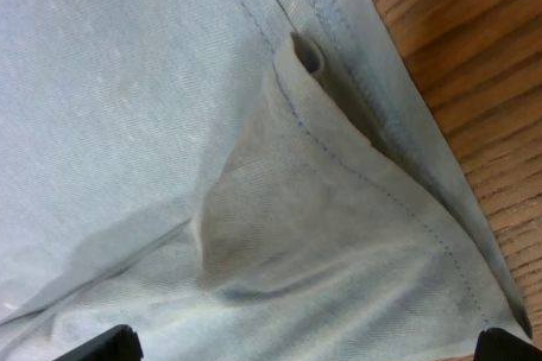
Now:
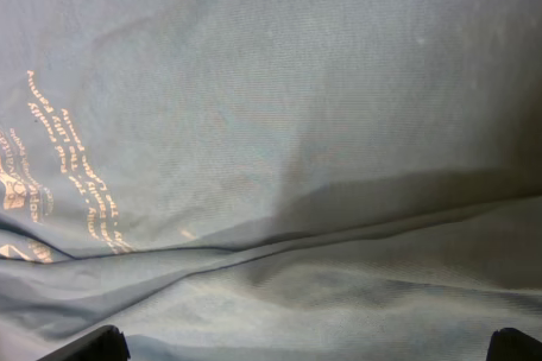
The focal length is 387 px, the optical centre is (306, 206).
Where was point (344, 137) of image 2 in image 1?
[73, 199]
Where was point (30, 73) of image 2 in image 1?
out of view
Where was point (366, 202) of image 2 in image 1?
[114, 245]
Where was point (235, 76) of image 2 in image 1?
out of view
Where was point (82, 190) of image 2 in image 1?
out of view
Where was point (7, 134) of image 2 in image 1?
out of view
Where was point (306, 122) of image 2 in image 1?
[43, 195]
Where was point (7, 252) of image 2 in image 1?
out of view
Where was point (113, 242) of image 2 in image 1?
out of view
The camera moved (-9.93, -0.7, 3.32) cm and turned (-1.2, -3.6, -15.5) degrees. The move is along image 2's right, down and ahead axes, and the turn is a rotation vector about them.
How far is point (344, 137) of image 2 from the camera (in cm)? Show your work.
Match in image 1: (73, 199)
Lens distortion: small
Corrected for the turn = (73, 199) rotated by (1.2, 3.6, 15.5) degrees = (115, 135)
Shift in x = 115 - 344 = -229 px
Pixels from centre = 115 - 306 = -191 px
Depth = (focal length * move right - pixels from centre * move ahead) / shift = (387 * (-9.93) - (-191) * 3.32) / (-229) = (-3842.91 - (-634.12)) / (-229) = -3208.79 / (-229) = 14.0 cm
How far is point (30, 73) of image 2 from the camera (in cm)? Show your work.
Match in image 1: out of view, so can't triangulate
Estimated depth ≈ 18.4 cm
